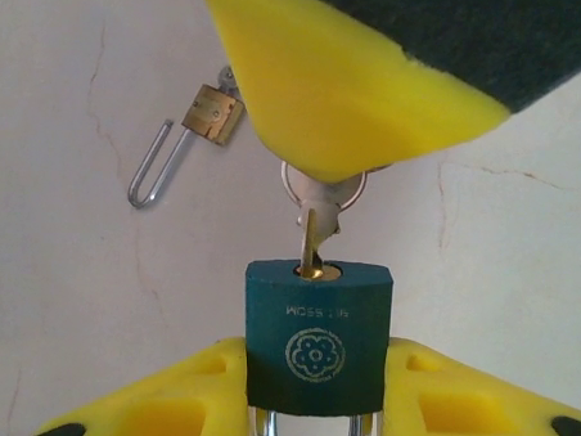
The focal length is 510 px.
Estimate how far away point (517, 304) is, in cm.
18.6
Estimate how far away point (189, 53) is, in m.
0.301
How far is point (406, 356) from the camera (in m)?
0.083
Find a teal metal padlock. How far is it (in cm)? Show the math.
Pixel: (315, 332)
Endpoints: (246, 336), (388, 341)
Size in pixels = sqrt((388 - 246)**2 + (341 - 336)**2) = 142 px
Physical size ~ 2.3 cm
Depth = focal length * physical size / size in pixels = 510 * 2.3 / 142 = 8.3 cm
